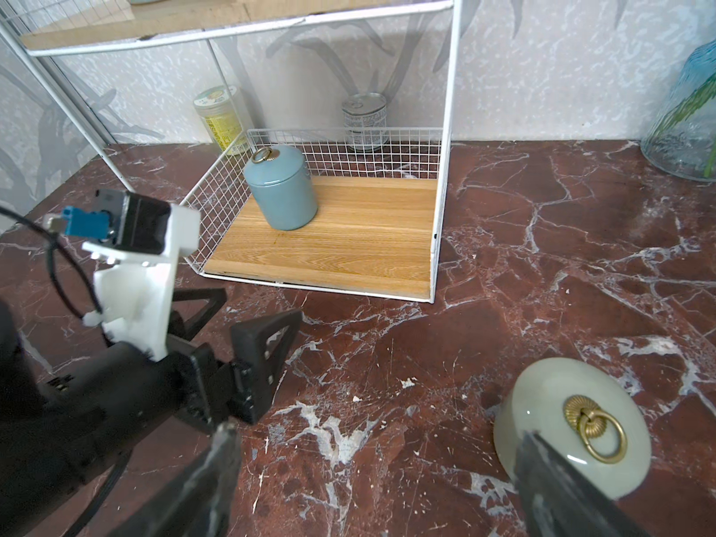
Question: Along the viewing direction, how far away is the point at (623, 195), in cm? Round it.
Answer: About 38 cm from the camera.

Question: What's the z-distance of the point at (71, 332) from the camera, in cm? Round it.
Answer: 39 cm from the camera.

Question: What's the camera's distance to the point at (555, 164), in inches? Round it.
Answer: I'd say 17 in.

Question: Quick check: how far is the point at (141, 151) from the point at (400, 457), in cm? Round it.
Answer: That's roughly 73 cm.

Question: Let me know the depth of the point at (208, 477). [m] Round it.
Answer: Close to 0.08 m.

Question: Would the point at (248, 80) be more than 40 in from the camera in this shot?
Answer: No

